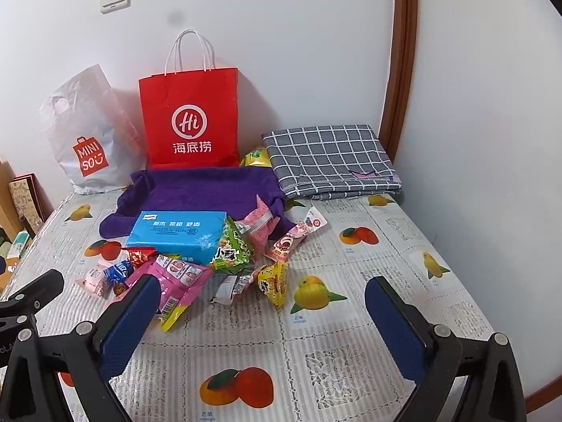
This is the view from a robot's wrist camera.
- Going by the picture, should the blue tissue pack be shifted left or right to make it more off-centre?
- left
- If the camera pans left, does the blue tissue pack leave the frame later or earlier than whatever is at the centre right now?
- later
